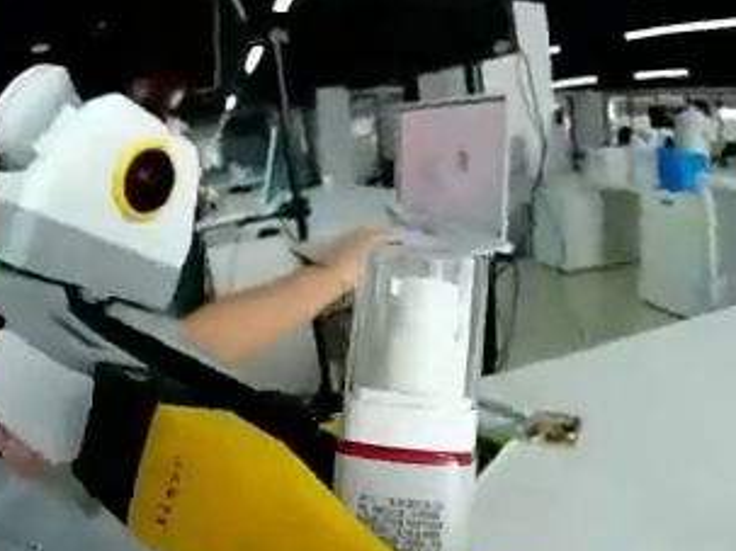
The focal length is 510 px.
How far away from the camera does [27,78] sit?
0.441 feet

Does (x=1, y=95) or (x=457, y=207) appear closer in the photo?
(x=1, y=95)

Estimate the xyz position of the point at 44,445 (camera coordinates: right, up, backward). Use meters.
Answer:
(-0.068, -0.033, -0.088)

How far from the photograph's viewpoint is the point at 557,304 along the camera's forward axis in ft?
10.16

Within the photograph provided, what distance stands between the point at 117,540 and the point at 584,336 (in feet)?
8.56

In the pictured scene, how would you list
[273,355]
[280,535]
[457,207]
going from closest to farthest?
1. [280,535]
2. [457,207]
3. [273,355]

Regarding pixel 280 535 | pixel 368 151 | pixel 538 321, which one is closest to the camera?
pixel 280 535

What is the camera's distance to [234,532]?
0.257ft

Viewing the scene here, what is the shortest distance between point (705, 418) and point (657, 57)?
5952 mm

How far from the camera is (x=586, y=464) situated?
0.43 meters

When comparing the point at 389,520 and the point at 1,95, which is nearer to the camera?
the point at 389,520

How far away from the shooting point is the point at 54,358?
0.301 ft

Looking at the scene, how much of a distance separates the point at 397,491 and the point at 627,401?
1.796ft

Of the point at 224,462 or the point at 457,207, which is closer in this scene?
the point at 224,462

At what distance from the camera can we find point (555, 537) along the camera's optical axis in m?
0.35

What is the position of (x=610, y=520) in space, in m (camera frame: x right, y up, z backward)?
(0.201, -0.199, -0.355)

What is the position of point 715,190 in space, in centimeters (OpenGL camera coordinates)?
(82.5, 22.6, -102.1)

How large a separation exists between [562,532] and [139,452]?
1.227ft

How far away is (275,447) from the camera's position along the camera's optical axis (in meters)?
0.09

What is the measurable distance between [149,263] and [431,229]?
0.79 m

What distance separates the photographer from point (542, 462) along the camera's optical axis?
44.8 centimetres

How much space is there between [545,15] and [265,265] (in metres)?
4.39

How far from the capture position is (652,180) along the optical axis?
9.424 feet
